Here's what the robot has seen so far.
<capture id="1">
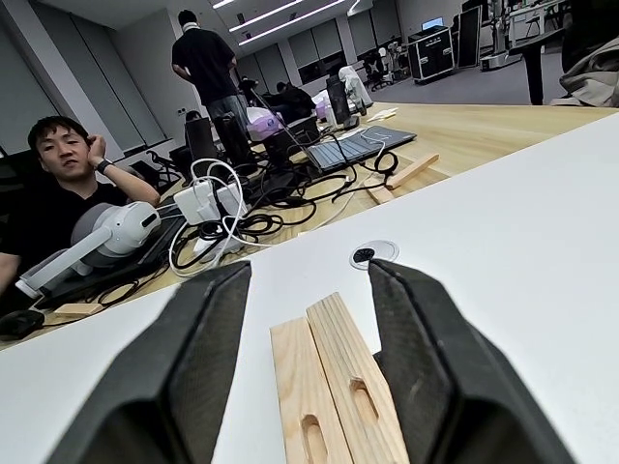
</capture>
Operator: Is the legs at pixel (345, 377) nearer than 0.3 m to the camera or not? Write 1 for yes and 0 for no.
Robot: 1
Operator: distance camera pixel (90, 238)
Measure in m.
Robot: 0.545
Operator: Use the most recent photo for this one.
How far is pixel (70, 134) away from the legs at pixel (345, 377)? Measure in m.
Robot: 1.295
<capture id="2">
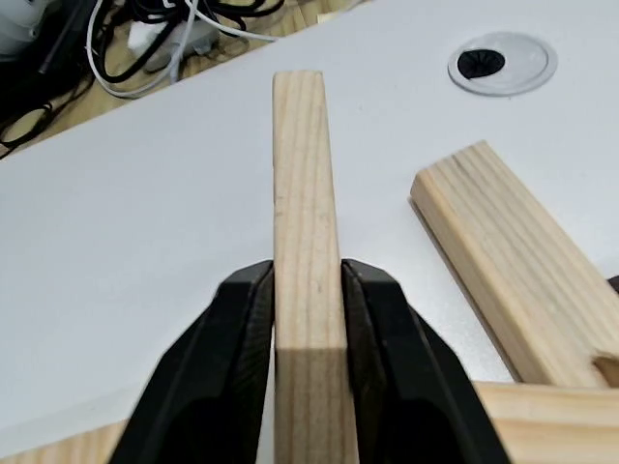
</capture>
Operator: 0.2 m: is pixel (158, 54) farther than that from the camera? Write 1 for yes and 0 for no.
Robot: 1
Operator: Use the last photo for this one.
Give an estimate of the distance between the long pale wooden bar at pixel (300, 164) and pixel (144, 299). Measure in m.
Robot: 0.126
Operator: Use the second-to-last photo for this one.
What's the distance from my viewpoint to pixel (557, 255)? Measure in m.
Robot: 0.248
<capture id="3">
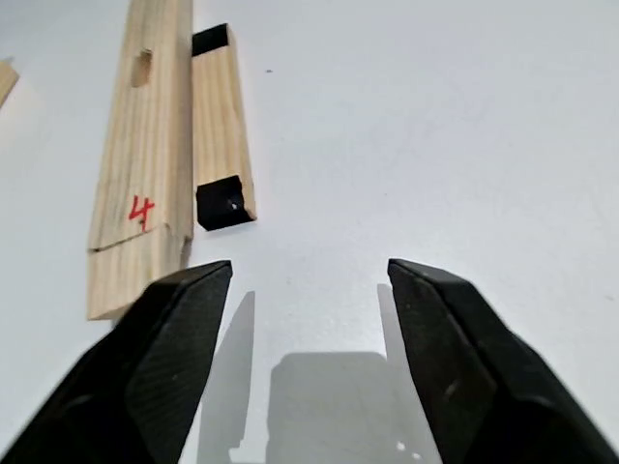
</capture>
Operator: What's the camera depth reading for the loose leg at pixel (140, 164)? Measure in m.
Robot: 0.137
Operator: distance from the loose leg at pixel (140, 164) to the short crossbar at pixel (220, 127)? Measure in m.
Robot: 0.041
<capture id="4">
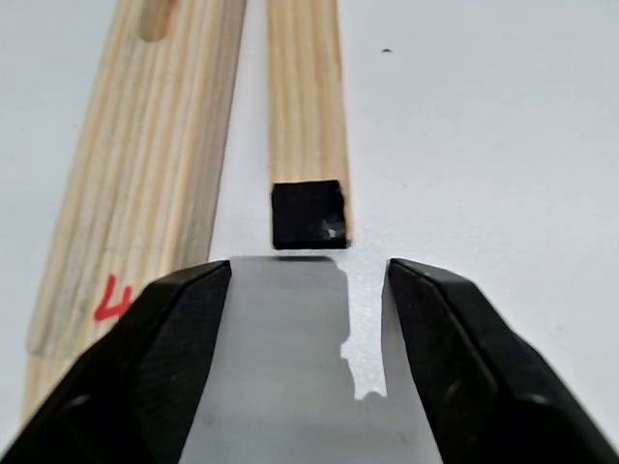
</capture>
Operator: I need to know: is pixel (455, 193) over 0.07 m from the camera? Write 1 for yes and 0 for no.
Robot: 1
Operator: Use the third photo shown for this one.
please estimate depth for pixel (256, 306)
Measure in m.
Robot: 0.123
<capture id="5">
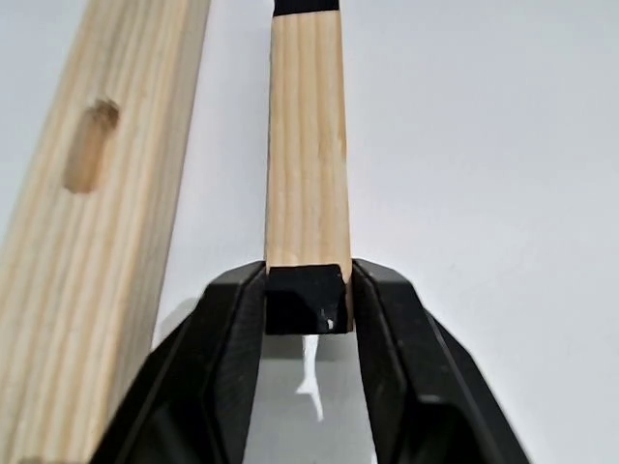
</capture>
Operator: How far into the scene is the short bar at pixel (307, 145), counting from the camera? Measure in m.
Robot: 0.107
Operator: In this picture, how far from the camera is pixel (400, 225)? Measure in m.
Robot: 0.109
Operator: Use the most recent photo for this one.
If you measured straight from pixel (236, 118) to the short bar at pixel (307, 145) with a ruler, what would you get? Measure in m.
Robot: 0.035
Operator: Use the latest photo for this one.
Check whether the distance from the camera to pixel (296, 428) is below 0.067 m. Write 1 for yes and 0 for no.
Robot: 0
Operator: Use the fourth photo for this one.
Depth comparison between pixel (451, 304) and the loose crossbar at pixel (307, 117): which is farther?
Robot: loose crossbar at pixel (307, 117)
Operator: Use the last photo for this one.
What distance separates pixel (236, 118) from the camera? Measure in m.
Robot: 0.120
